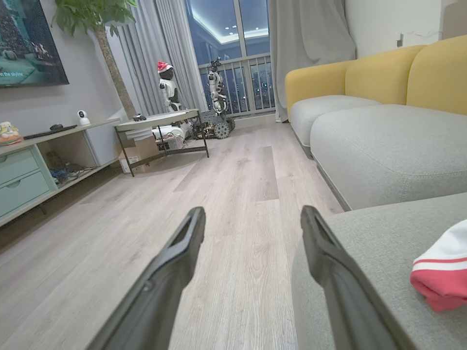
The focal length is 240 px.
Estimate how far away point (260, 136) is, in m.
2.794
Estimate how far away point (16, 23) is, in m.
1.719
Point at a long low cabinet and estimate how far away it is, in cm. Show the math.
Position in the image: (3, 180)
Edge pixels: (4, 147), (37, 204)
Size in pixels = sqrt((37 - 4)^2 + (204 - 147)^2) = 66 px
Actual size: about 36.6 cm
Distance = focal length * actual size / size in pixels = 240 * 36.6 / 66 = 133.1 cm
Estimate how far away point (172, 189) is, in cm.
171.0
